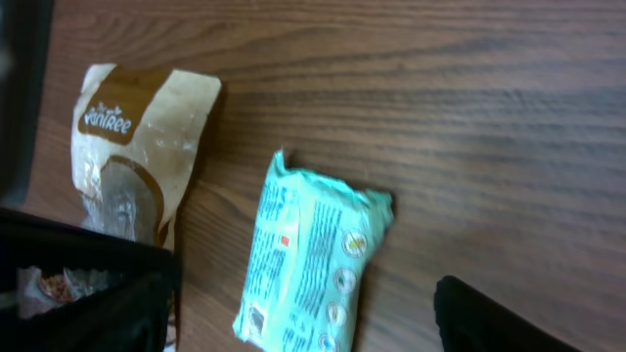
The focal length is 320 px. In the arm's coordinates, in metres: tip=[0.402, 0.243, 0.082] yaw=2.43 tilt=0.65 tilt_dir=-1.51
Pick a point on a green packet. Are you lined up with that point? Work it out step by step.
Green packet: pixel (325, 220)
Spot straight below the gripper: (373, 249)
Gap right in the image ≈ -0.025 m
Gap up in the image ≈ 0.013 m
Image right, in the arm's axes = (cos(yaw), sin(yaw)) = (cos(2.43), sin(2.43)) = (-0.757, 0.653)
Image up, in the arm's axes = (-sin(yaw), cos(yaw)) = (-0.653, -0.757)
Move = gap right · image right + gap up · image up = -0.025 · (-0.757, 0.653) + 0.013 · (-0.653, -0.757) = (0.010, -0.026) m
Goal = tip + move = (0.402, 0.243) + (0.010, -0.026) = (0.412, 0.217) m
Distance to move = √(0.010² + (-0.026)²) = 0.028 m
Lined up (within 0.02 m)? 0.028 ≥ 0.02, so no
